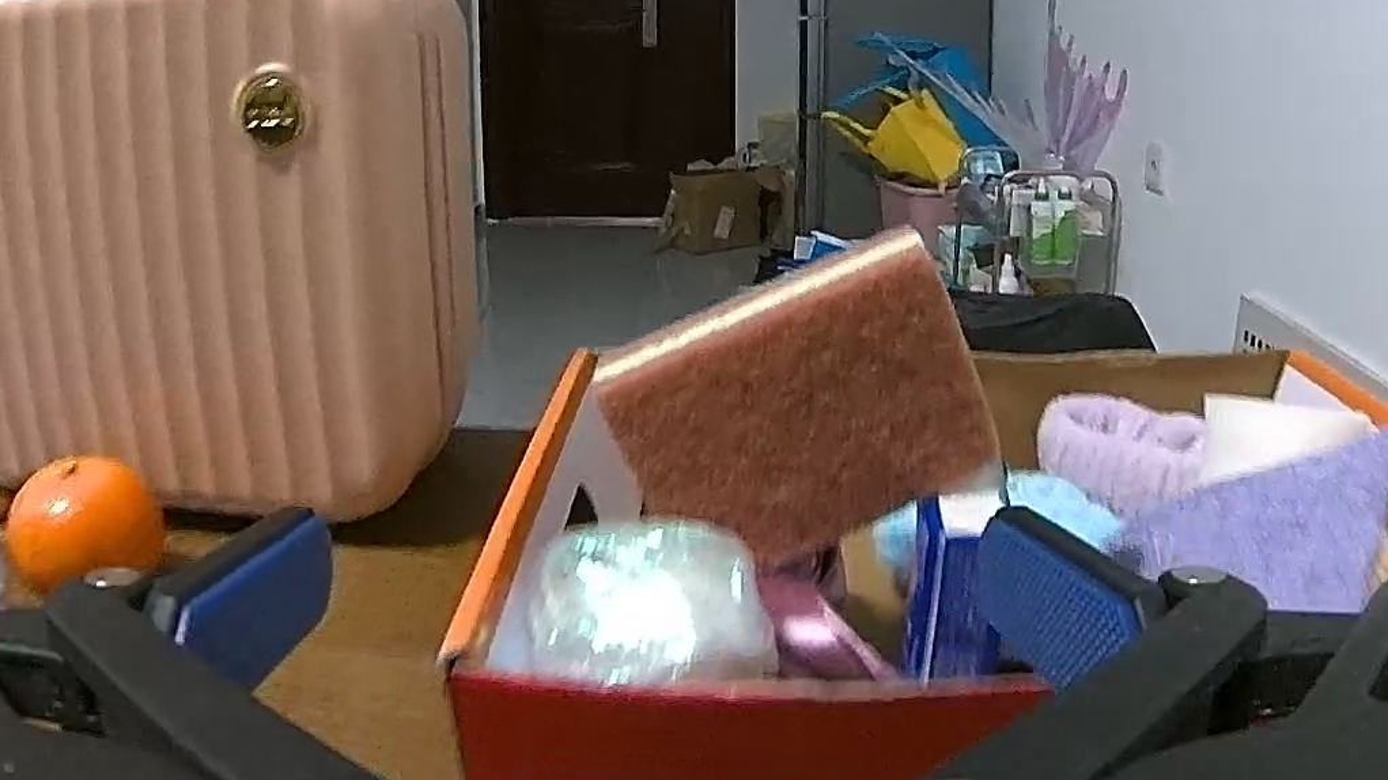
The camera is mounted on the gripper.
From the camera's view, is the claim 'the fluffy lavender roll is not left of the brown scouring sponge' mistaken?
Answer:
No.
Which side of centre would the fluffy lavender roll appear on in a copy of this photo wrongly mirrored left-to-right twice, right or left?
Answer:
Right.
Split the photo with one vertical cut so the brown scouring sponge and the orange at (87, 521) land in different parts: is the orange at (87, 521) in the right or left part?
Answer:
Left.
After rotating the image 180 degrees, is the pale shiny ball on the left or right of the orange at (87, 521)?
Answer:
Left.
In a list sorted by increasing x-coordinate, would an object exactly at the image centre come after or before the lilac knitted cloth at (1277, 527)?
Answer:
Before.
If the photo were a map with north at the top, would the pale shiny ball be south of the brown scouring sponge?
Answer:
Yes.
